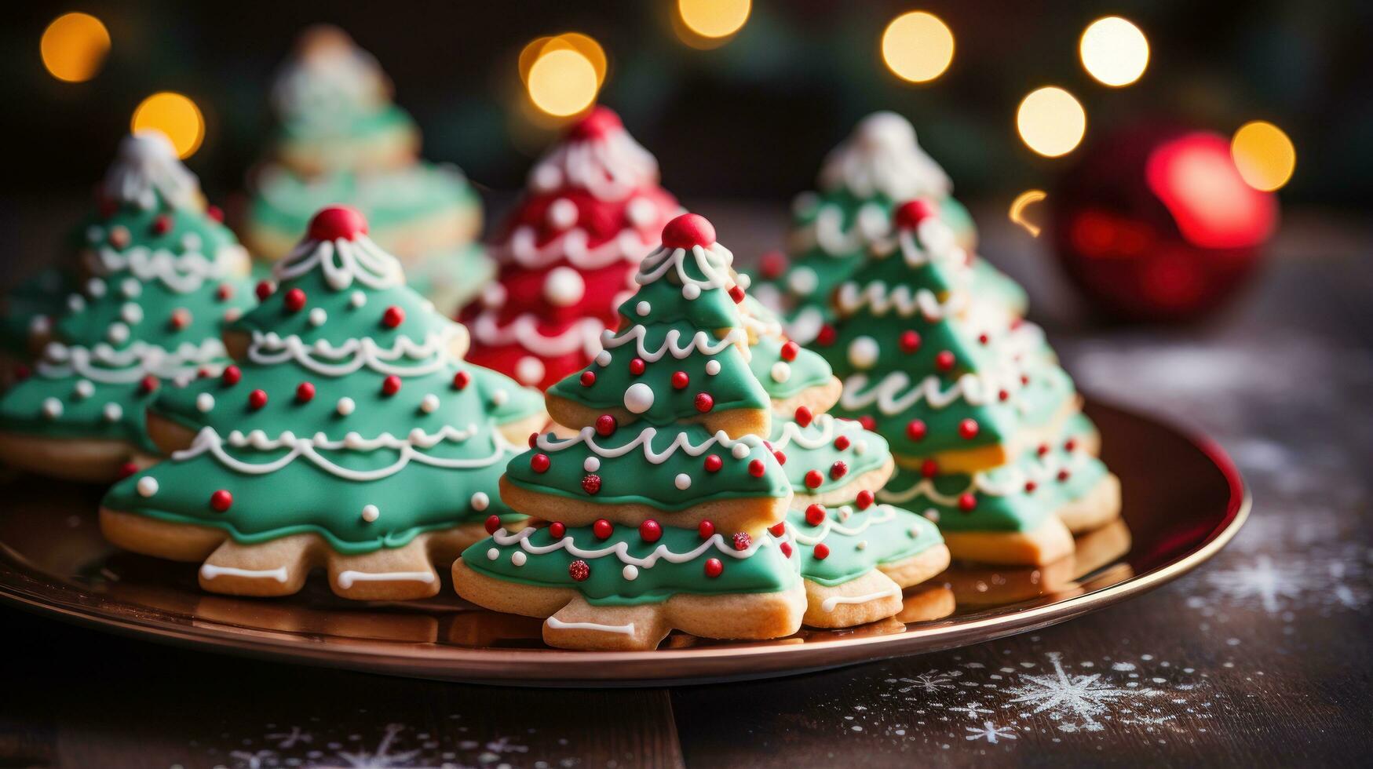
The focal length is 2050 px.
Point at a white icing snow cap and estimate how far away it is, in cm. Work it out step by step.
Position in the image: (885, 162)
Edge pixels: (830, 153), (947, 175)
Span in pixels = √((947 − 830)² + (175 − 153)²) = 119 px
Physical span ≈ 3.0 cm
Distance = focal length × physical span / span in pixels = 2050 × 3.0 / 119 = 51.7 cm
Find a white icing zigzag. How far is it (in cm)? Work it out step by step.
Position in the image: (348, 442)
Edge pixels: (174, 453), (513, 450)
Span in pixels = √((513 − 174)² + (453 − 450)²) = 339 px
Physical span ≈ 6.4 cm
Distance = focal length × physical span / span in pixels = 2050 × 6.4 / 339 = 38.7 cm
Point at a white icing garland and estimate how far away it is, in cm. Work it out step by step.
Position in the image: (342, 264)
Edge pixels: (278, 261), (404, 272)
Span in pixels = √((404 − 278)² + (272 − 261)²) = 126 px
Physical span ≈ 2.5 cm
Distance = focal length × physical span / span in pixels = 2050 × 2.5 / 126 = 40.7 cm
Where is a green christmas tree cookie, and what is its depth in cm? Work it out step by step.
Position in the image: (327, 437)
Edge pixels: (142, 552), (463, 346)
Span in pixels = √((463 − 142)² + (552 − 346)²) = 381 px
Physical span ≈ 7.3 cm
Distance = focal length × physical span / span in pixels = 2050 × 7.3 / 381 = 39.3 cm
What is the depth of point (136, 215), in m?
0.458
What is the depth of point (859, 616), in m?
0.366
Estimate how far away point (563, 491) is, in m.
0.364
